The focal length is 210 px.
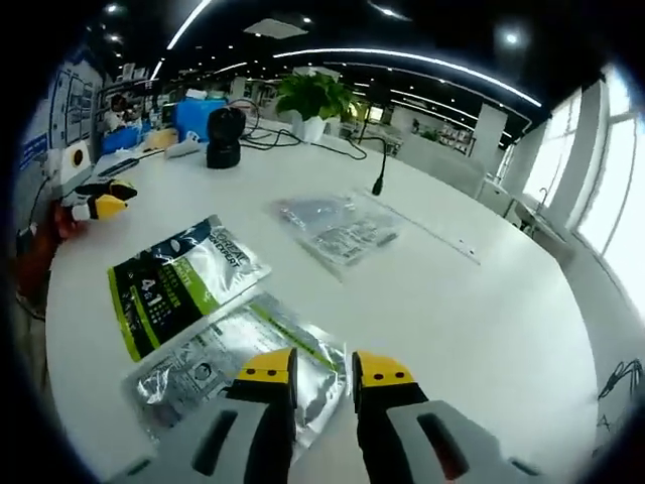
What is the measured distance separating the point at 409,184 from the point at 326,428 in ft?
2.073

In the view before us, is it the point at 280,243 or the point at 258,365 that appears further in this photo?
the point at 280,243

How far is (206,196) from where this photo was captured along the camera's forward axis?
0.292 m

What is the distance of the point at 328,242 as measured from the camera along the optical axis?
0.813ft

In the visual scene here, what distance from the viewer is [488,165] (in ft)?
12.068

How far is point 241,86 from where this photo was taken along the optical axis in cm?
481.6

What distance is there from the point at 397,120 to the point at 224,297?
629.8 cm

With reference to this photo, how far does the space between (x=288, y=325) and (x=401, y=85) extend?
6.398 metres

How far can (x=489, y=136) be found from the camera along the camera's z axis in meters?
3.408

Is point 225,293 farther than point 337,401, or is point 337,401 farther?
point 225,293

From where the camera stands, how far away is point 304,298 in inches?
7.36

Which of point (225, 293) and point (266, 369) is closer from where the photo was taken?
point (266, 369)

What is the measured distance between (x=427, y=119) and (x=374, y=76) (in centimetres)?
188.0

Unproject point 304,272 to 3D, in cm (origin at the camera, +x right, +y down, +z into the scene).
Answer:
(-2.9, 2.4, 21.4)

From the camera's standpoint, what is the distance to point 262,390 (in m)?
0.064

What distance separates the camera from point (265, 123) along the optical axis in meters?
1.128

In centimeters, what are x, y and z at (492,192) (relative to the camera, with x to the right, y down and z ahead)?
(197.6, -70.6, 205.3)
